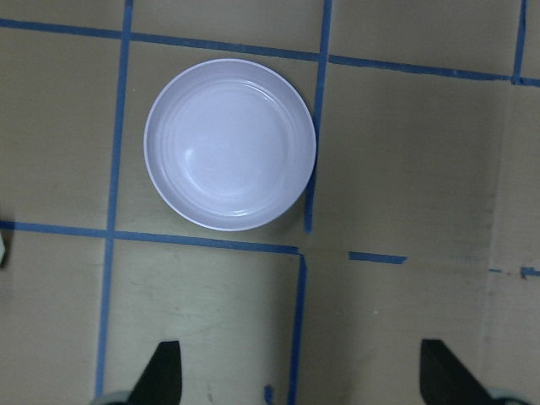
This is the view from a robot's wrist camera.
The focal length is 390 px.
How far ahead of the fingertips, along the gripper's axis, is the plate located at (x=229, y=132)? 33.1 centimetres
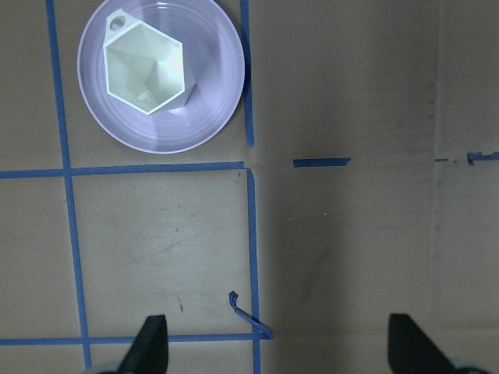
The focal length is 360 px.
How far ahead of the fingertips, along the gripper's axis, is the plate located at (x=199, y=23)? 30.2 centimetres
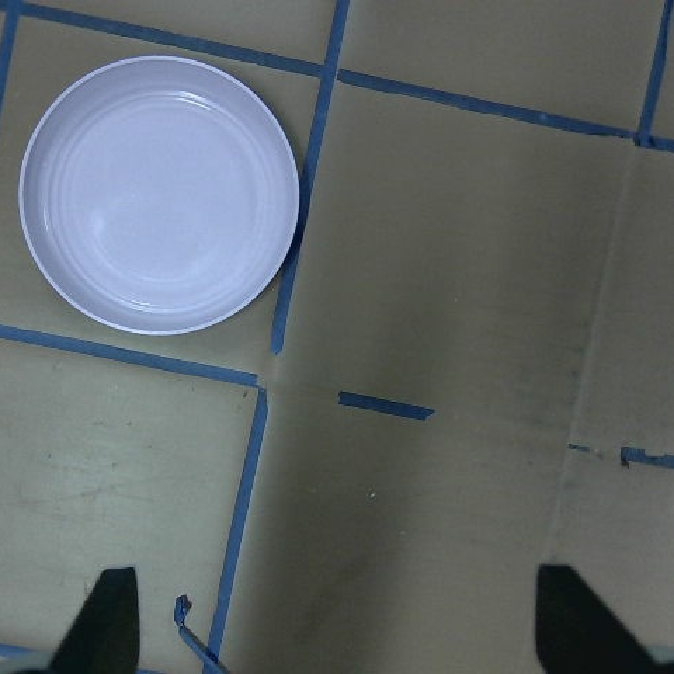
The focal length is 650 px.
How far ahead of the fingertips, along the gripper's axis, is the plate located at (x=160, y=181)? 34.4 centimetres
